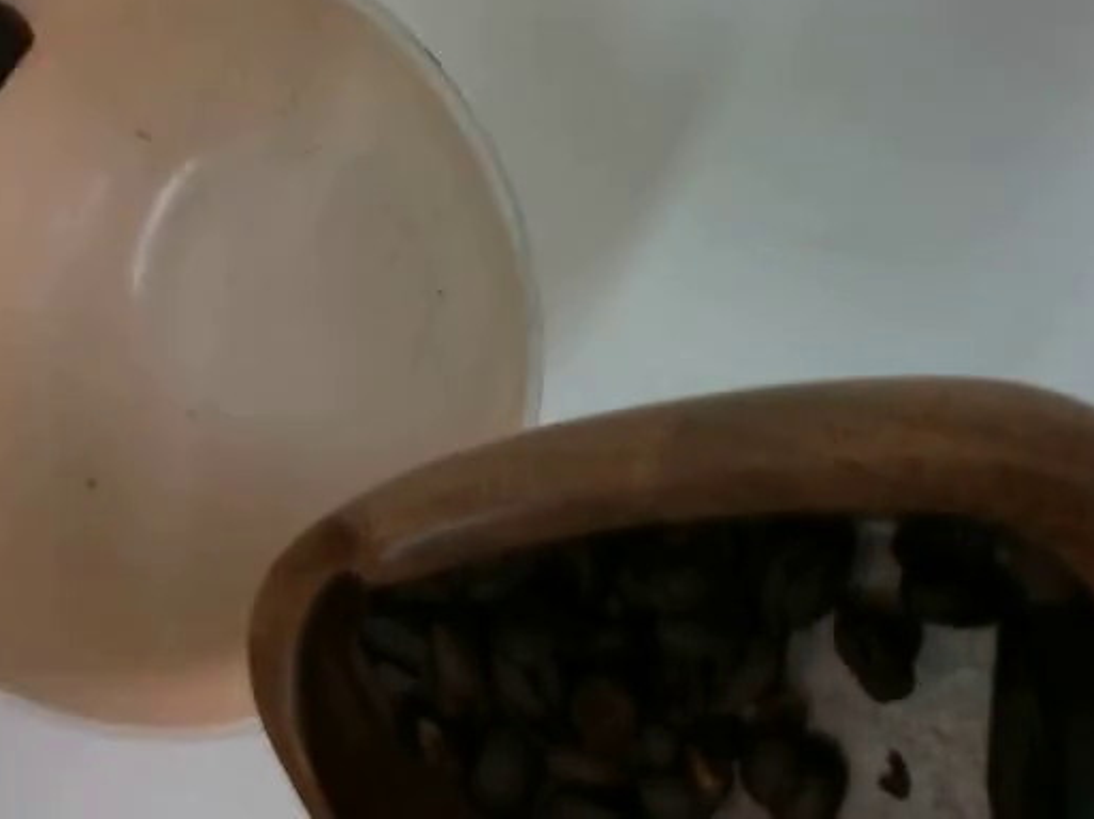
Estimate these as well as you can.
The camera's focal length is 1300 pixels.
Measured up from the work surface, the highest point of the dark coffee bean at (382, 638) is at 21 cm.
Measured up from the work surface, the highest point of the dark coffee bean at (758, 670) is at 20 cm.
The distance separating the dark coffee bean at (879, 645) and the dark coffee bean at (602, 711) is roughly 3 cm.
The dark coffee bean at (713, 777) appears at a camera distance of 15 cm.
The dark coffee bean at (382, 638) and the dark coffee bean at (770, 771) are 5 cm apart.
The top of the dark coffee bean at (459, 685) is 21 cm above the work surface.
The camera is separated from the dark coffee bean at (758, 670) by 15 cm.
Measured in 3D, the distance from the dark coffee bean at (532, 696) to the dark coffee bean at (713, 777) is 2 cm.
